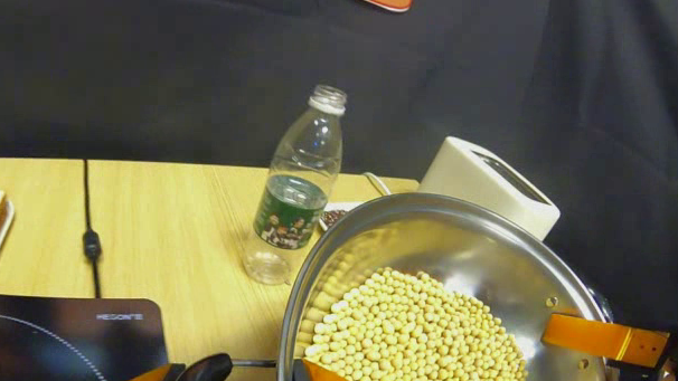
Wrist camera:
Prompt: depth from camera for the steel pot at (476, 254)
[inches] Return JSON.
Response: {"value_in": 10.1}

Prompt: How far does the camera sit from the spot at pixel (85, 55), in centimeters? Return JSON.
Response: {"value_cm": 33.2}

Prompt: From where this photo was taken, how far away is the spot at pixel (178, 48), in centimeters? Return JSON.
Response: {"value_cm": 39.5}

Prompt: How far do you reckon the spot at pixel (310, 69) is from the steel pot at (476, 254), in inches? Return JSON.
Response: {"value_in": 15.4}

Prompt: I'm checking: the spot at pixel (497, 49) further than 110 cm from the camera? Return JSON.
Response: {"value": false}

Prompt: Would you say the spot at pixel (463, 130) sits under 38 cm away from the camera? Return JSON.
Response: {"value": false}

